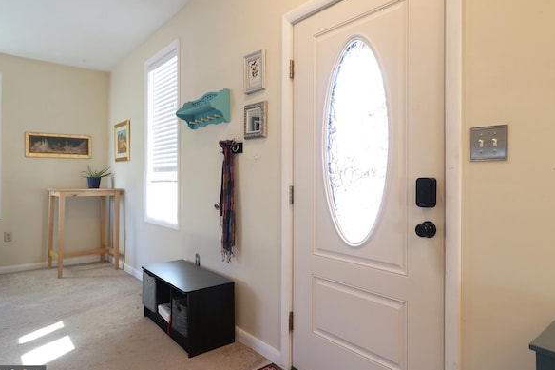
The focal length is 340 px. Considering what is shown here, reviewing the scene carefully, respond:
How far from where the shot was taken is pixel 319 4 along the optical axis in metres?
1.83

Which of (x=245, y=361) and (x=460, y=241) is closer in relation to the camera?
(x=460, y=241)

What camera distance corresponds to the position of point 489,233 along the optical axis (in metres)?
1.23

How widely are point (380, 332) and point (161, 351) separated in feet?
4.98

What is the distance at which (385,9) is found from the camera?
1544 mm

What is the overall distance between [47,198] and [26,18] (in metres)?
2.23

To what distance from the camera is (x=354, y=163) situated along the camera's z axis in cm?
172

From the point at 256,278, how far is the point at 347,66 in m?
1.45

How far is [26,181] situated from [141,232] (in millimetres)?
1775

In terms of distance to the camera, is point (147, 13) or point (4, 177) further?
point (4, 177)

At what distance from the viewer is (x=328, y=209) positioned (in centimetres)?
183

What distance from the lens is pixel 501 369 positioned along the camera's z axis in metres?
1.20

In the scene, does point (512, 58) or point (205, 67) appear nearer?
point (512, 58)

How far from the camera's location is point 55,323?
9.06ft

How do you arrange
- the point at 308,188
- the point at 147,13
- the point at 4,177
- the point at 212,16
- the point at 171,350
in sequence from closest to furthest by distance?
1. the point at 308,188
2. the point at 171,350
3. the point at 212,16
4. the point at 147,13
5. the point at 4,177

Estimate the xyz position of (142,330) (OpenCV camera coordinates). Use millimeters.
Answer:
(-1031, 1108, 2627)

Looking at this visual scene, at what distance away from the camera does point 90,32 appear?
366 centimetres

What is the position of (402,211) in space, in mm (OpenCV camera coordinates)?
(550, 117, 1492)

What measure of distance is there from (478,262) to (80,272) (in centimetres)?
445

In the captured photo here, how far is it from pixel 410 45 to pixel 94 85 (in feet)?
15.5

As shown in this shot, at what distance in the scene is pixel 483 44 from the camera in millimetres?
1232

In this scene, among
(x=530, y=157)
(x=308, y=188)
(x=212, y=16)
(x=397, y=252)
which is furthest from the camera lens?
(x=212, y=16)

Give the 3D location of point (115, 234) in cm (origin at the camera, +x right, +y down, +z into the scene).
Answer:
(-203, 62, 434)
